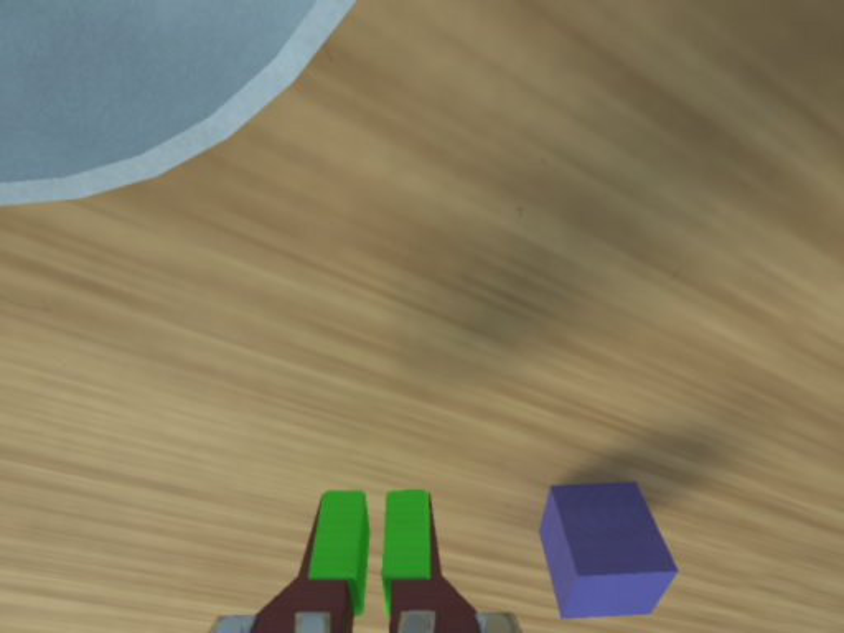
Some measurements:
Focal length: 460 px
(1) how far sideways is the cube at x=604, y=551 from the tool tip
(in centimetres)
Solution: 6.6 centimeters to the right
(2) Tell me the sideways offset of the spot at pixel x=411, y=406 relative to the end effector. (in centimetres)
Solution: 0.8 centimeters to the right
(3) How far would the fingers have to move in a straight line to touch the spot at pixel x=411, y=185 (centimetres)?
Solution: 7.9 centimeters
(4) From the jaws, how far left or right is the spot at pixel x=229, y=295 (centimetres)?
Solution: 3.4 centimeters to the left
